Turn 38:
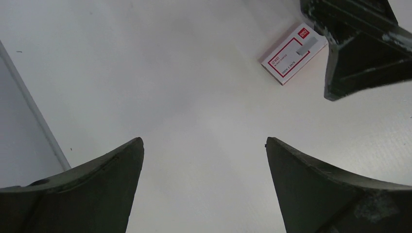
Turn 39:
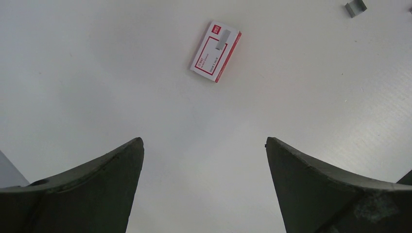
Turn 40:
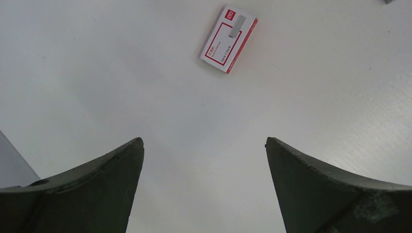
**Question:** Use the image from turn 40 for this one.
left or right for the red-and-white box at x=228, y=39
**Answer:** right

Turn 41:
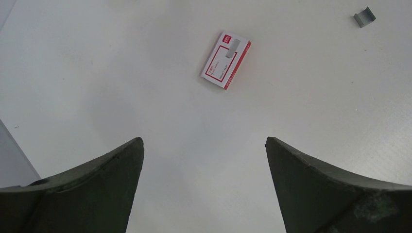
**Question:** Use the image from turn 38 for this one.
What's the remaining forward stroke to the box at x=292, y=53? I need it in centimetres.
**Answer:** 13.9

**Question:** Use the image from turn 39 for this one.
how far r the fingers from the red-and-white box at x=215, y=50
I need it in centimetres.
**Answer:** 15.4

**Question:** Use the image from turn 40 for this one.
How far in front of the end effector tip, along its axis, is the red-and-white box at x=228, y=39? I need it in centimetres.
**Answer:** 14.2

